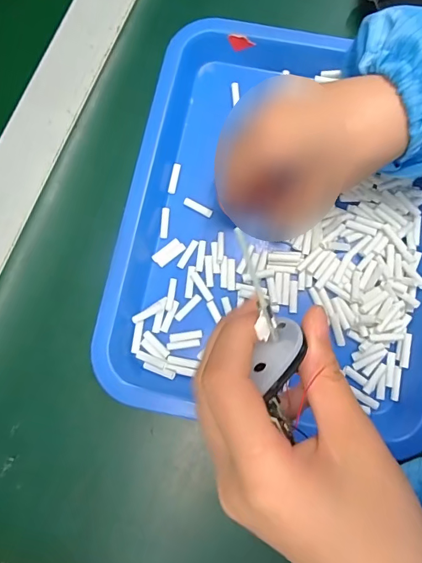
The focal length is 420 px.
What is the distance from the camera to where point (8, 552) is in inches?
11.62

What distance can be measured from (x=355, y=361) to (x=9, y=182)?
284 mm

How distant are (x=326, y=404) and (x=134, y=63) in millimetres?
296

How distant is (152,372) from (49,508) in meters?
0.107

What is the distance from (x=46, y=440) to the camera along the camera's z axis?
11.86 inches

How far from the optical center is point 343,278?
296 millimetres

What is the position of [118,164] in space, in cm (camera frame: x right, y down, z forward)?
(-7.2, -9.2, 32.2)

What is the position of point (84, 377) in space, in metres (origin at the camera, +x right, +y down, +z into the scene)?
(-0.087, 0.063, 0.305)

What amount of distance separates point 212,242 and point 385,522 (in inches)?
7.64

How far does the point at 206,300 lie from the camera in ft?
0.981

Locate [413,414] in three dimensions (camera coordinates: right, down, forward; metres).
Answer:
(0.127, 0.081, 0.271)

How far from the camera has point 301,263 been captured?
0.961ft

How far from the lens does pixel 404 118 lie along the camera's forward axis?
0.694 feet

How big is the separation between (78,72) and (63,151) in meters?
0.072

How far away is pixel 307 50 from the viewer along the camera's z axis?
30.0 cm

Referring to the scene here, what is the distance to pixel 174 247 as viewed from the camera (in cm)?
30.5

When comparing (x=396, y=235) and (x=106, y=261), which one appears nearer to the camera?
(x=396, y=235)

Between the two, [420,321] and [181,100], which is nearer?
[420,321]

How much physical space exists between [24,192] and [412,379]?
307 millimetres

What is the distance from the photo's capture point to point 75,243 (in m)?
0.315
